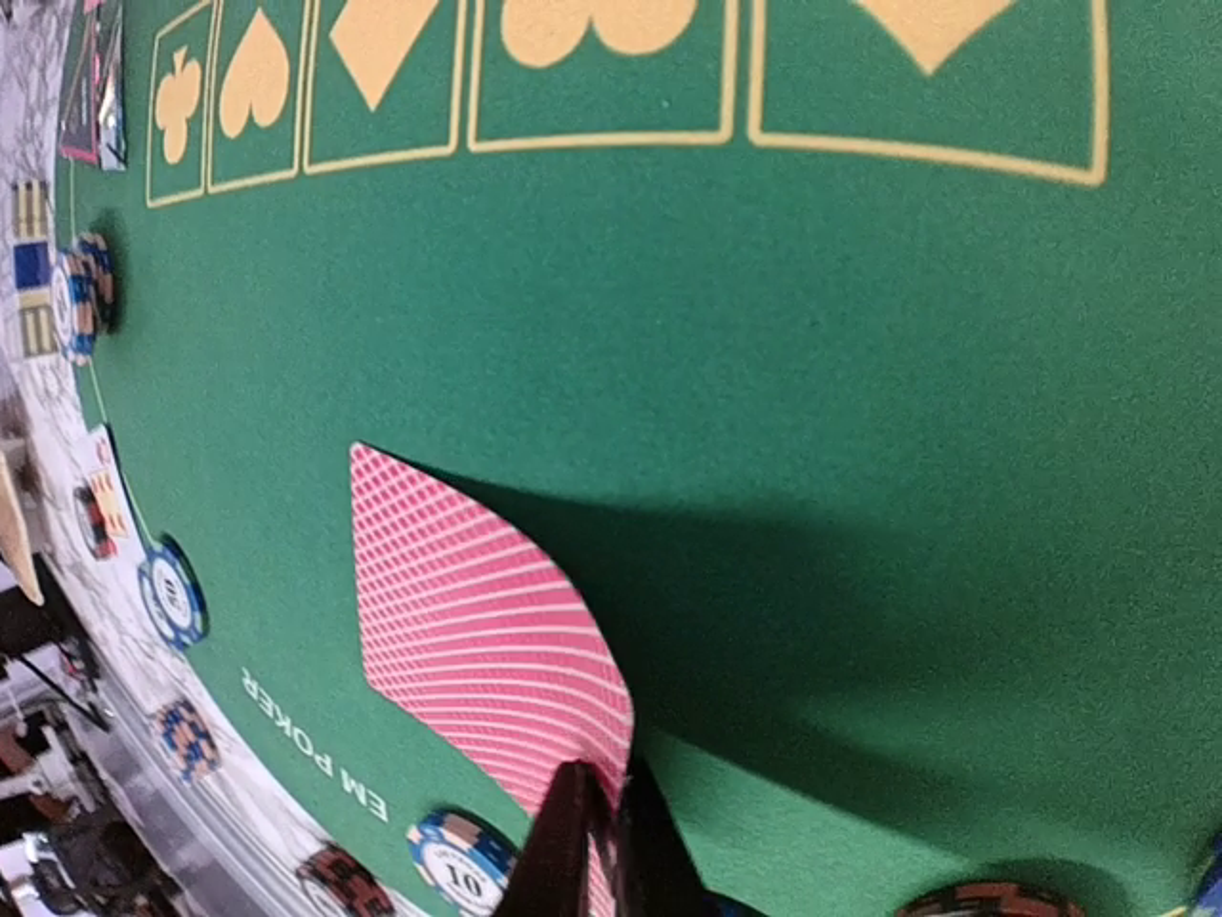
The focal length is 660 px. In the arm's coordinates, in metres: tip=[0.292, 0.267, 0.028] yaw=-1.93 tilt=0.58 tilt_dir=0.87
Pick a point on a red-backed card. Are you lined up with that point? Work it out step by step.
Red-backed card: at (482, 639)
Going straight down, the gripper lands at: (602, 787)
Offset right in the picture ≈ -0.032 m
Offset up in the picture ≈ 0.011 m
Picture right, in the arm's axes = (cos(yaw), sin(yaw)) = (cos(-1.93), sin(-1.93)) = (-0.352, -0.936)
Picture up, in the arm's axes = (-sin(yaw), cos(yaw)) = (0.936, -0.352)
Move = offset right × picture right + offset up × picture up = -0.032 × (-0.352, -0.936) + 0.011 × (0.936, -0.352) = (0.022, 0.026) m
New position = tip + move = (0.292, 0.267) + (0.022, 0.026) = (0.314, 0.293) m
Length of the move = √(0.022² + 0.026²) = 0.034 m
Lined up (within 0.02 m)? 0.034 ≥ 0.02, so no
